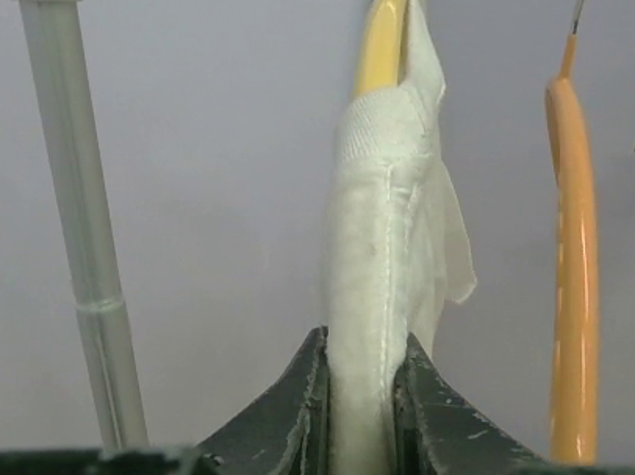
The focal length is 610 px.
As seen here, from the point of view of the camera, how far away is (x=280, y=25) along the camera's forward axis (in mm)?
551

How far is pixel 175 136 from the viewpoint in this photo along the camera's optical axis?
19.14 inches

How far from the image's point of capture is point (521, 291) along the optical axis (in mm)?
658

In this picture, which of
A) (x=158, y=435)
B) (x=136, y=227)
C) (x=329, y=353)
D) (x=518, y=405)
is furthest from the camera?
(x=518, y=405)

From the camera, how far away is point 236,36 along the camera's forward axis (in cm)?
51.3

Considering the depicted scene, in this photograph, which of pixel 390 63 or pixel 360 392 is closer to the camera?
pixel 360 392

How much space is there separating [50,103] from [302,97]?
1.222 feet

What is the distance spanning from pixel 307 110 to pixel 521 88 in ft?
0.703

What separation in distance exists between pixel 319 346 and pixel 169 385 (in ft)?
1.440

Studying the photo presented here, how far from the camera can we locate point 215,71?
50.4 cm

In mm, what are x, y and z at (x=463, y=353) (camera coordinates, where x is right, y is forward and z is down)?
(176, 722, 141)

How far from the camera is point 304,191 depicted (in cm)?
63.0

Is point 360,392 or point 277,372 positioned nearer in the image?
point 360,392

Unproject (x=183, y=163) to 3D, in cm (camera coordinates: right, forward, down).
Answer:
(-10.6, 49.9, -5.9)

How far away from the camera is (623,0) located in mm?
524

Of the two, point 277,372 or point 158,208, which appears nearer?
point 158,208

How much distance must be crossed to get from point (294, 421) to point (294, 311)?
577 mm

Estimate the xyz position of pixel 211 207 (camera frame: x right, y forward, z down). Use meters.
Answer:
(-0.090, 0.533, -0.026)

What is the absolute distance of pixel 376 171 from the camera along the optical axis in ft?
0.445

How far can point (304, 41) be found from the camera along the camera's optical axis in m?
0.580

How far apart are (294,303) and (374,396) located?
553 millimetres

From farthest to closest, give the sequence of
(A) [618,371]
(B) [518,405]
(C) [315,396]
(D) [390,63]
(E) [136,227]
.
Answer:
(B) [518,405]
(A) [618,371]
(E) [136,227]
(D) [390,63]
(C) [315,396]

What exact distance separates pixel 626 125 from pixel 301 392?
549 millimetres
